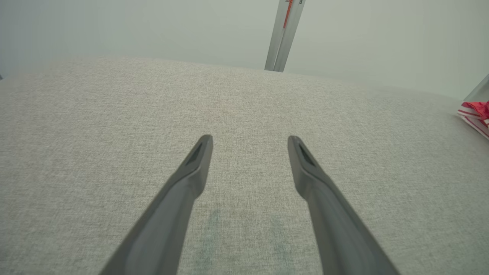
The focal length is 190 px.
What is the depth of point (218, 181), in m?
0.17
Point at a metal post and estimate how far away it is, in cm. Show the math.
Pixel: (283, 34)
Edges: (272, 32), (293, 37)
Span in the image = sqrt((293 - 272)^2 + (37 - 32)^2) = 22 px
True span ≈ 7.6 cm
Distance = focal length * true span / span in the image = 190 * 7.6 / 22 = 65.6 cm
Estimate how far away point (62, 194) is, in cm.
14.0
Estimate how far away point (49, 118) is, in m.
0.20
